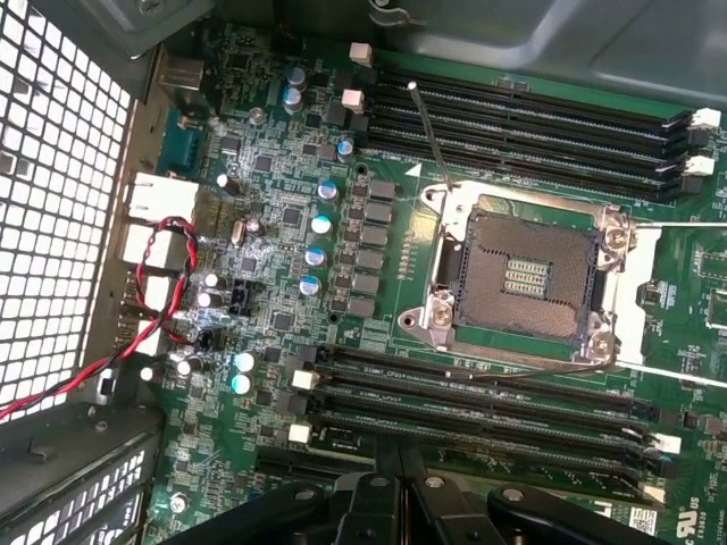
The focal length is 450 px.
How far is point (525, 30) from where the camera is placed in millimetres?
180

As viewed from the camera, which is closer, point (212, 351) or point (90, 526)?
point (90, 526)

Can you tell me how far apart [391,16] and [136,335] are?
0.17m

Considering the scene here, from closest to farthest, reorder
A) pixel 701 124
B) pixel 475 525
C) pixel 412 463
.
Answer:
1. pixel 475 525
2. pixel 412 463
3. pixel 701 124

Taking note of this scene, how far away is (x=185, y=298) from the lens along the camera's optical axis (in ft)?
0.64

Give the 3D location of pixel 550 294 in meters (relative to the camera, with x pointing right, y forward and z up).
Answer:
(0.082, 0.196, -0.007)

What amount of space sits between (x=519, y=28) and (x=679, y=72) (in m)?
0.07

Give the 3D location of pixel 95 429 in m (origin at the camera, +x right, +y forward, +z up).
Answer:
(-0.098, 0.162, -0.056)

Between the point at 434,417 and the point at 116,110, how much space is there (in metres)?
0.17

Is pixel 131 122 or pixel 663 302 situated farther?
pixel 663 302

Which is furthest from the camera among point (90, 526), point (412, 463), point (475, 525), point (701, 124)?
point (701, 124)

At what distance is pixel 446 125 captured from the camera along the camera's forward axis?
197 millimetres

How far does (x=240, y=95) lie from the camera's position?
0.660ft

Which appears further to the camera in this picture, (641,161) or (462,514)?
(641,161)

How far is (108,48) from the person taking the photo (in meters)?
0.14

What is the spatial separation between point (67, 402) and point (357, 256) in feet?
0.40

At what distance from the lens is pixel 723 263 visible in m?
0.20

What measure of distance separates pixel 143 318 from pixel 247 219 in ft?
0.19

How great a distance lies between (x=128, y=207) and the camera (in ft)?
0.55

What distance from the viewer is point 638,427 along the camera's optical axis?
186mm

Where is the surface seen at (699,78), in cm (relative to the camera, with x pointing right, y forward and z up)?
(14.2, 18.7, 8.4)

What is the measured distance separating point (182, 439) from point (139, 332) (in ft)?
0.17

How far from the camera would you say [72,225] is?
141 millimetres
